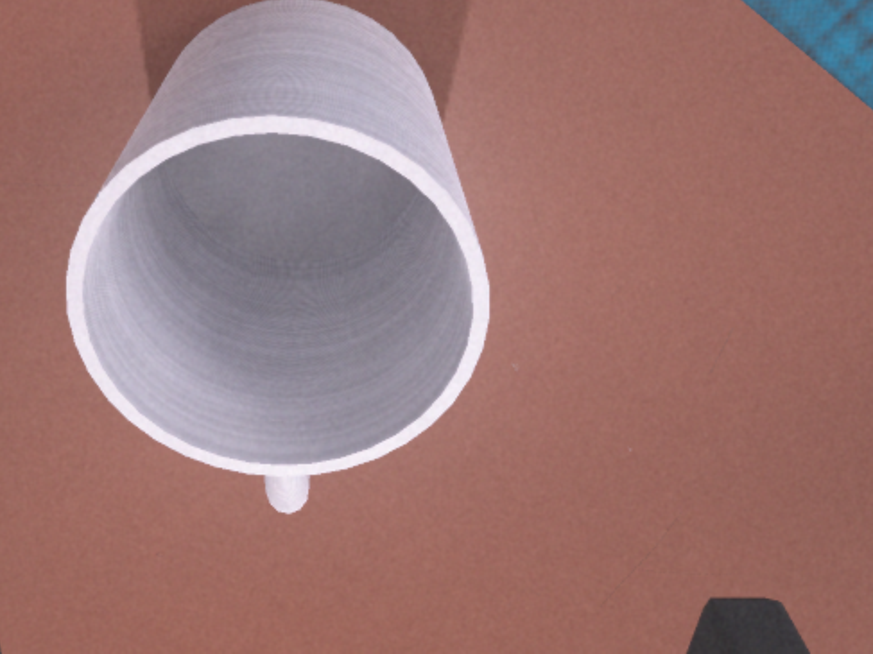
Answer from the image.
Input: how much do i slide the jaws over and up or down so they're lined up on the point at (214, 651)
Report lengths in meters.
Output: The move is 0.042 m left and 0.196 m down.
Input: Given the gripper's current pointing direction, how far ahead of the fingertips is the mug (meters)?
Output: Approx. 0.133 m.
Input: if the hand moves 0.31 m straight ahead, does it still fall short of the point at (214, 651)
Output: no
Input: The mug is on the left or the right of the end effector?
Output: My answer: left.
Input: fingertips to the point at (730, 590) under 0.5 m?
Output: yes
